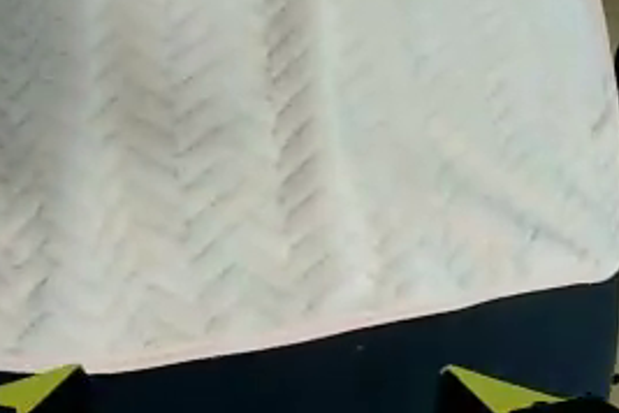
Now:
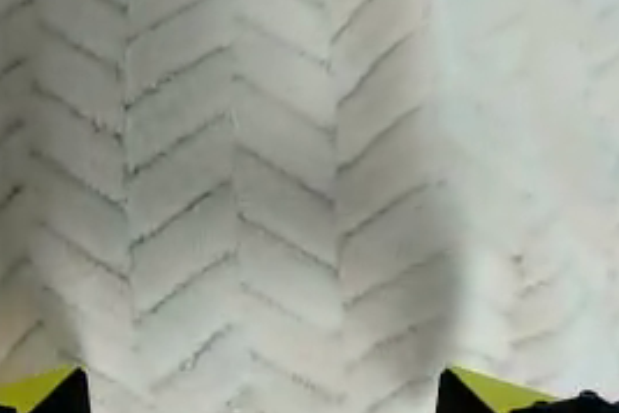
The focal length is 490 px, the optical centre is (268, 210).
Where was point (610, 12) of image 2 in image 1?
[442, 78]
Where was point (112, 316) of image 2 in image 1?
[172, 263]
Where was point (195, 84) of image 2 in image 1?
[208, 143]
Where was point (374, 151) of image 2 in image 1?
[298, 172]
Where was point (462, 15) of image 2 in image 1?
[344, 95]
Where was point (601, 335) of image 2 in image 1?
[441, 266]
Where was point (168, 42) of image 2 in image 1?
[191, 121]
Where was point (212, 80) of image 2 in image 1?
[216, 140]
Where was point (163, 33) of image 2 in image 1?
[189, 116]
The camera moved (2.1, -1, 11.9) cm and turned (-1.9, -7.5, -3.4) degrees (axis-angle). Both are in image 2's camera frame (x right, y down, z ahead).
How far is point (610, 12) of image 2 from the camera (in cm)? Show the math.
In image 1: (442, 78)
Lens distortion: too large to triangulate
Estimated depth: about 12.8 cm
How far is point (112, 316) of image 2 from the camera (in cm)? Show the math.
In image 1: (172, 263)
Lens distortion: too large to triangulate
Estimated depth: about 11.4 cm
